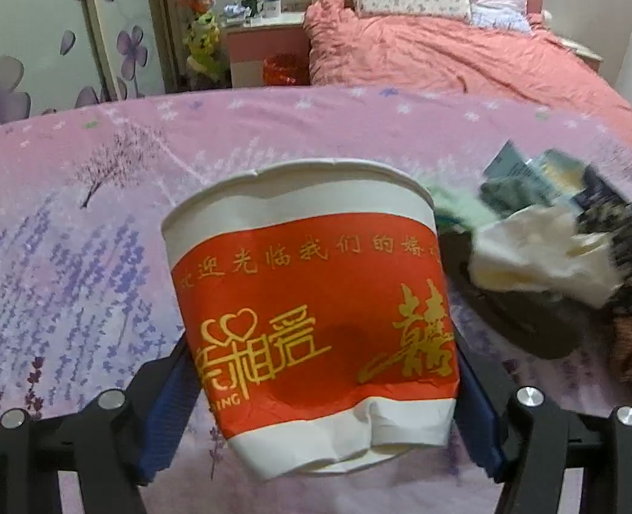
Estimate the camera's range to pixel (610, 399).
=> 0.159 meters.
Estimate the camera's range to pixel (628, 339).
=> 0.156 meters.
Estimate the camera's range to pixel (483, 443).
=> 0.071 meters.
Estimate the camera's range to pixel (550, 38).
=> 1.583 meters.
